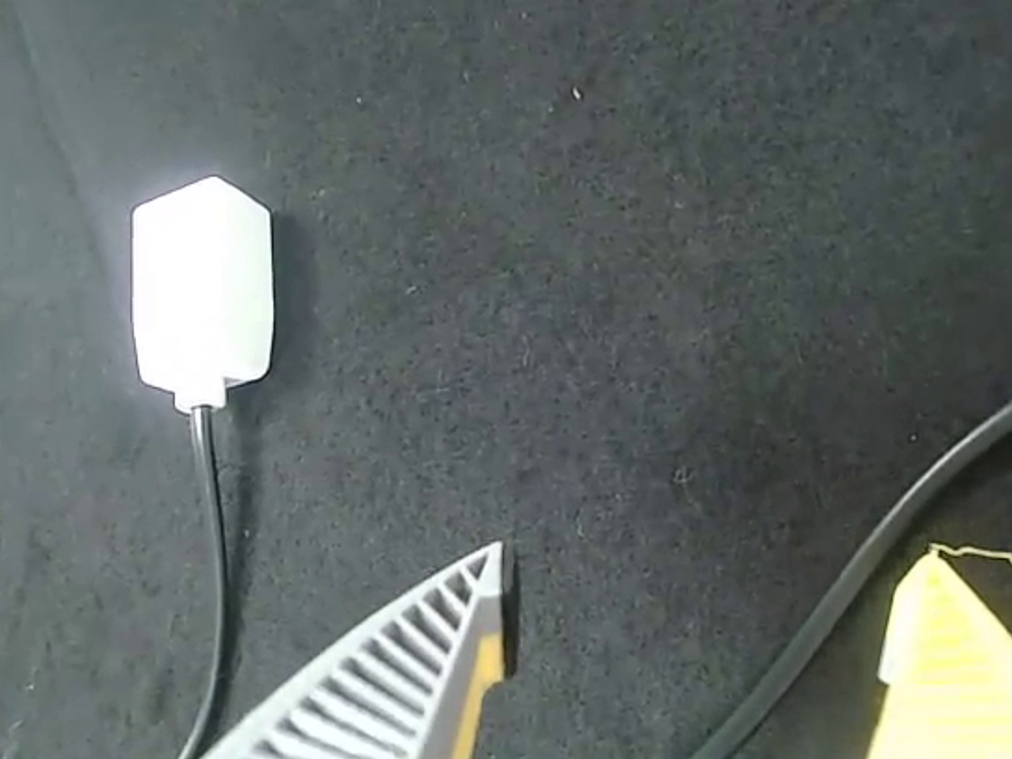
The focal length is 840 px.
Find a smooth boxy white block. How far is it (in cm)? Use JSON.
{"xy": [203, 302], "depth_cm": 25.8}
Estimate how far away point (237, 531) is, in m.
0.263
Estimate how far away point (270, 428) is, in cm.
26.6
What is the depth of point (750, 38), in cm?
21.6
